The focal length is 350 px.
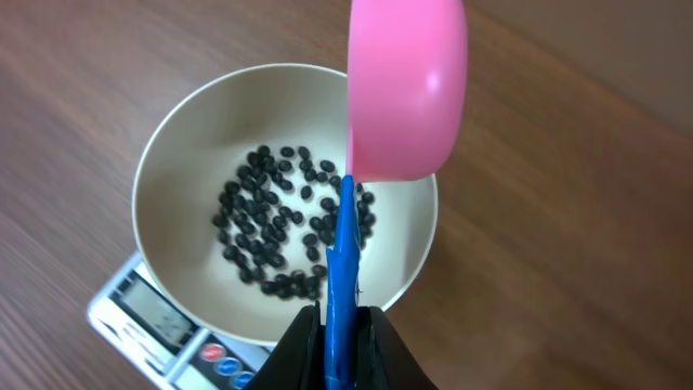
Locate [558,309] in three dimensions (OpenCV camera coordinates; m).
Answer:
(0.178, 0.095, 0.287)

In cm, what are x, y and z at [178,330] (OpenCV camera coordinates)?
(-11.3, 9.4, 24.0)

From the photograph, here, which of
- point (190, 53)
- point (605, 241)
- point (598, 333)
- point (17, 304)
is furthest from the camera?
point (190, 53)

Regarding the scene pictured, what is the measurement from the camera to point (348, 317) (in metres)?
0.08

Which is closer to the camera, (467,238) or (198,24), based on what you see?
(467,238)

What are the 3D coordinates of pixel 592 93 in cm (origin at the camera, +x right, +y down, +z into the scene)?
(26.6, -10.7, 37.0)

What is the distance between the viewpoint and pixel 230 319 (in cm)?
18.9

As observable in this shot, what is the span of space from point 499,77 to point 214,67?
29.1 centimetres

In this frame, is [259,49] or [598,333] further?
[259,49]

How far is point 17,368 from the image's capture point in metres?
0.24

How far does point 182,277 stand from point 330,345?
0.15 meters

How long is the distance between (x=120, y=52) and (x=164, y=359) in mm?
287

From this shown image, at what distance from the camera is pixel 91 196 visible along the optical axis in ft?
0.94

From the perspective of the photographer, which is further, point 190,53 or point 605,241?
point 190,53

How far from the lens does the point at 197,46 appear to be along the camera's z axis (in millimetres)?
349

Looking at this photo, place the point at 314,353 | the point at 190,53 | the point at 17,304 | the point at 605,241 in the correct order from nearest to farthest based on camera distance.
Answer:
the point at 314,353 → the point at 17,304 → the point at 605,241 → the point at 190,53

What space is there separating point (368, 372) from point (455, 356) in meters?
0.23

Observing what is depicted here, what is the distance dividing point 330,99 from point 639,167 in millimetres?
320

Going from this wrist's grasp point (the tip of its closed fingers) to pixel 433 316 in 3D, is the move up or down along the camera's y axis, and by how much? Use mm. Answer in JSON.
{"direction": "down", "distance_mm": 62}

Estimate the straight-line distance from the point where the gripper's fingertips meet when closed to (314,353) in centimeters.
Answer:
2.2

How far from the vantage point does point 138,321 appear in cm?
24.2

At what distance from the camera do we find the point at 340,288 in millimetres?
79

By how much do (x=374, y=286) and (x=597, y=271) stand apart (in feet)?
0.72

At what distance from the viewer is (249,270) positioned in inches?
9.25

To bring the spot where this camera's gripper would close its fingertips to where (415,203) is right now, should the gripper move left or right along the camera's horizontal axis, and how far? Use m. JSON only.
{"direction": "right", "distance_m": 0.046}

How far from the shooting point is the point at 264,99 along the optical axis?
0.24 m

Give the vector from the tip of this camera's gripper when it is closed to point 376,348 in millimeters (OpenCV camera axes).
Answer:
(7, -4, -25)
